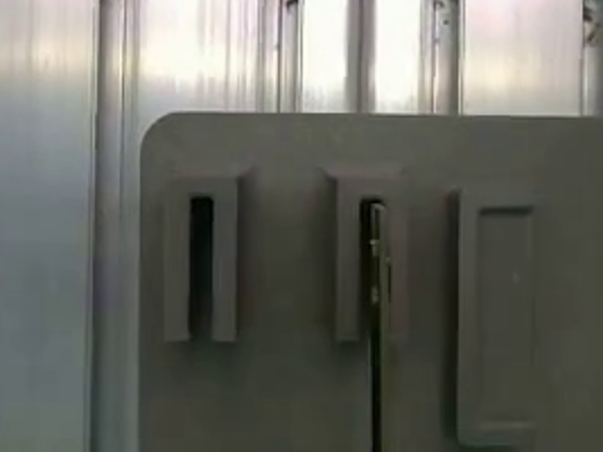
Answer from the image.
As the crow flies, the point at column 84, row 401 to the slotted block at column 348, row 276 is 74 mm.
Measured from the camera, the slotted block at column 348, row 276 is 196 mm away.
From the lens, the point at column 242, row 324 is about 213 mm away.
